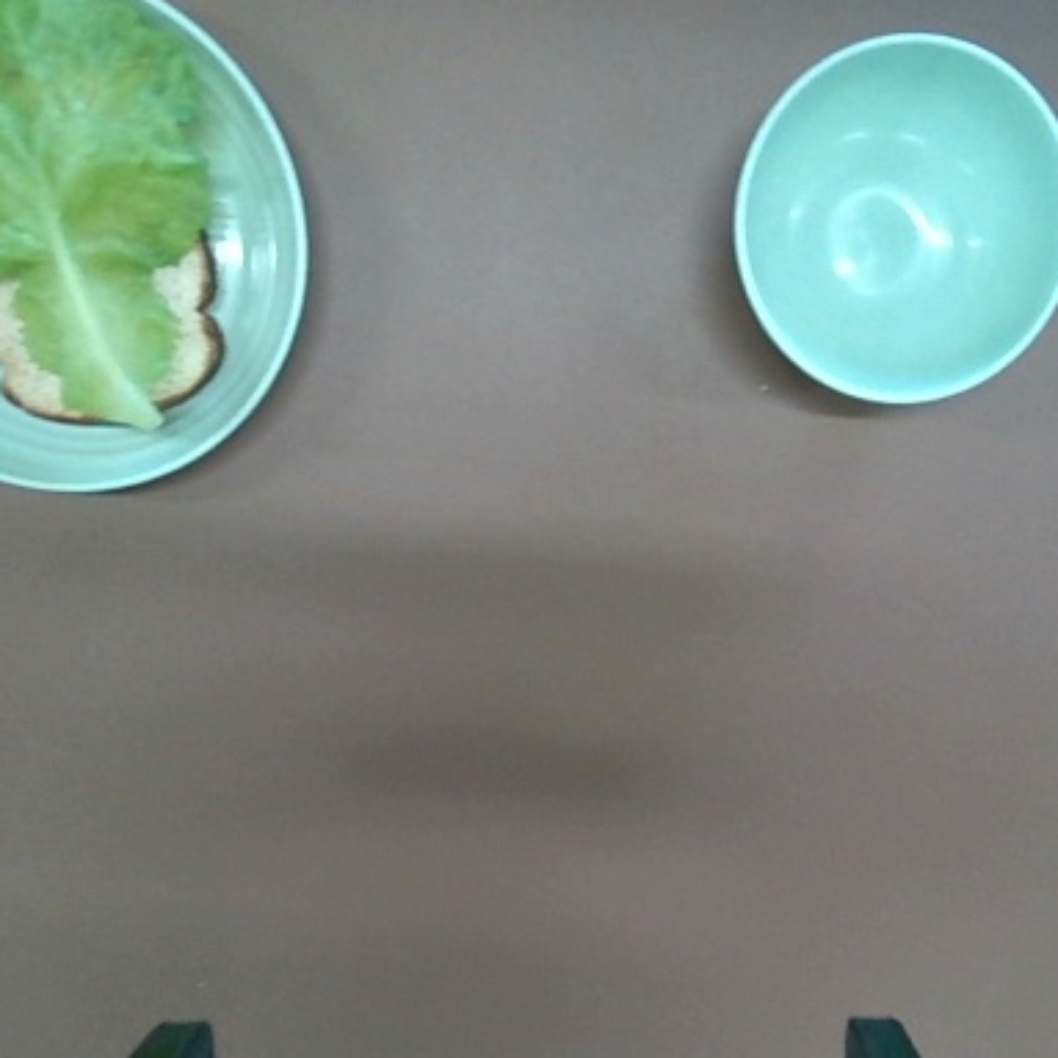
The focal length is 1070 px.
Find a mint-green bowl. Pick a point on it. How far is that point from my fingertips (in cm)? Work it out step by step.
Where the fingertips would meet: pixel (532, 1043), depth ≈ 16.4 cm
Mint-green bowl: pixel (907, 225), depth ≈ 44.1 cm
Ahead = object depth - fingertip depth = 44.1 - 16.4 = 27.7 cm
Right of the fingertips ≈ 13.7 cm
Down from the fingertips ≈ -23.3 cm
Straight-line distance = √(ahead² + right² + down²) = √(27.7² + 13.7² + (-23.3)²) = 38.7 cm
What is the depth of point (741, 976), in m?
0.53
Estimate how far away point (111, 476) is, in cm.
44.4
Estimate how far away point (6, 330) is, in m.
0.43
